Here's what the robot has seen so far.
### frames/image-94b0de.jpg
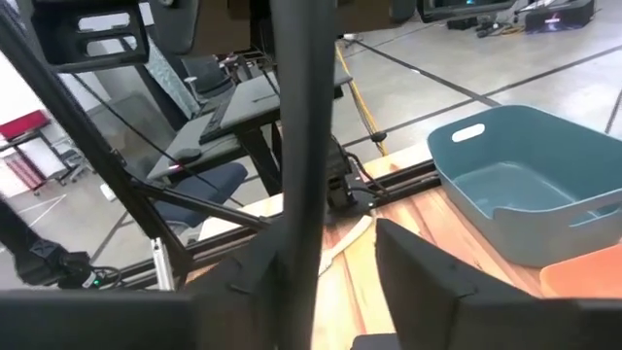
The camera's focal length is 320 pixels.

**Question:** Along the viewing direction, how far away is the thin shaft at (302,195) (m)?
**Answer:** About 0.07 m.

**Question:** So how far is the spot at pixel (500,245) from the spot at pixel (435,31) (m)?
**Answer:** About 5.55 m.

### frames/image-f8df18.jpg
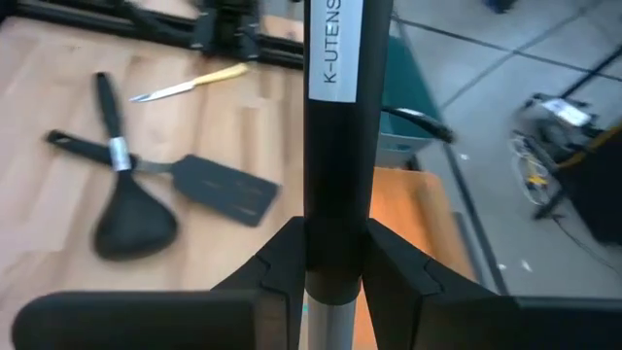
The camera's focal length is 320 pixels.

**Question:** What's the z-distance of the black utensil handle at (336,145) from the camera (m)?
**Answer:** About 0.08 m.

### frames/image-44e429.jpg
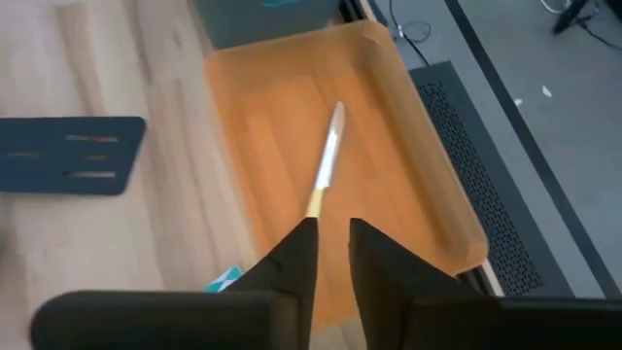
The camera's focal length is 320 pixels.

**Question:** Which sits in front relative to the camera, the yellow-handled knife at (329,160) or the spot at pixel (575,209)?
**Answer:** The yellow-handled knife at (329,160).

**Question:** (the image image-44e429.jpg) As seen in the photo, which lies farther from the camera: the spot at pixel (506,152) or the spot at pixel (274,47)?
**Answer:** The spot at pixel (506,152).

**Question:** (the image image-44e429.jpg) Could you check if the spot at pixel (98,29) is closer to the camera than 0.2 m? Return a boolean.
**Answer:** False

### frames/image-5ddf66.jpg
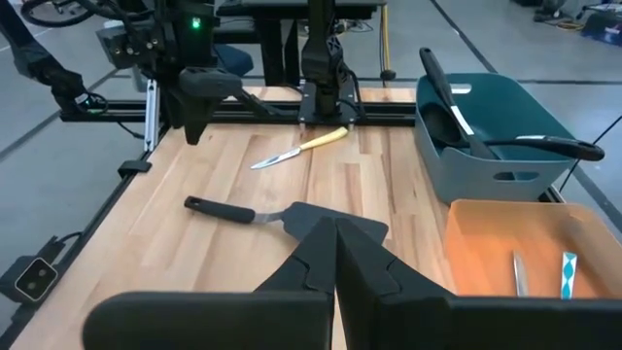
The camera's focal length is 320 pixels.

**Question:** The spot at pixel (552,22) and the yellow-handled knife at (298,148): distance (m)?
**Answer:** About 4.62 m.

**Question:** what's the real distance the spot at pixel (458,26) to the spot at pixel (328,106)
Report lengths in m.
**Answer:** About 3.96 m.

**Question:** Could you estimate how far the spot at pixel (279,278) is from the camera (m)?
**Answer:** About 0.06 m.

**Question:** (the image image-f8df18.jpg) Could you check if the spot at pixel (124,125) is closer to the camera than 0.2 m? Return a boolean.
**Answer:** False

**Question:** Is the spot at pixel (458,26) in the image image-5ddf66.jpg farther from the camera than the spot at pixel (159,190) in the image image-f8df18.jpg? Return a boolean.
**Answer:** True

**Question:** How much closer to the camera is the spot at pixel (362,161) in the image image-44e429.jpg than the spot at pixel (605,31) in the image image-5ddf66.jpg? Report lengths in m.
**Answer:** 2.88 m.

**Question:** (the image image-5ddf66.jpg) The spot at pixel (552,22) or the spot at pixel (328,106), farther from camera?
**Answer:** The spot at pixel (552,22).

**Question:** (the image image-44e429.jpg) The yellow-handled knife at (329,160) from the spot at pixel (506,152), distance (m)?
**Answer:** About 1.32 m.

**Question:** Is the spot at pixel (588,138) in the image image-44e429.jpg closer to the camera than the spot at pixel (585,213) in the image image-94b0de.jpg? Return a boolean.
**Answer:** False

